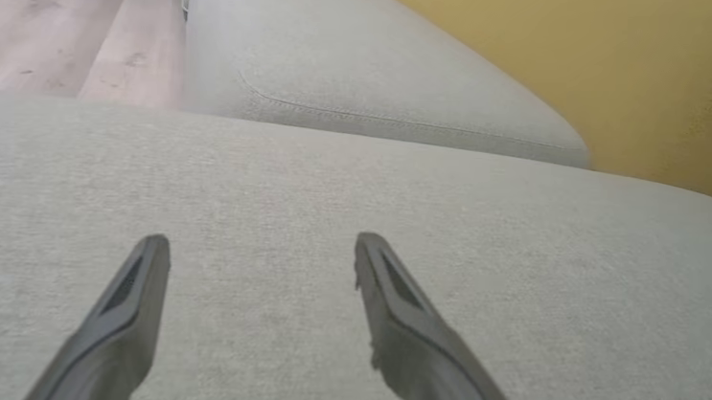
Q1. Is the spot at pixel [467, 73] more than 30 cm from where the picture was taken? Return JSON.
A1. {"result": true}

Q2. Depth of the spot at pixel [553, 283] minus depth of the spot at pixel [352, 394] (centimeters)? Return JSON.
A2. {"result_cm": 10.9}

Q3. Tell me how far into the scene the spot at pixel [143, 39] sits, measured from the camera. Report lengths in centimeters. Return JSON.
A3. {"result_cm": 149.8}

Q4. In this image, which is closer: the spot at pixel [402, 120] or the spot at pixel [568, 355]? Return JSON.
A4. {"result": "spot at pixel [568, 355]"}

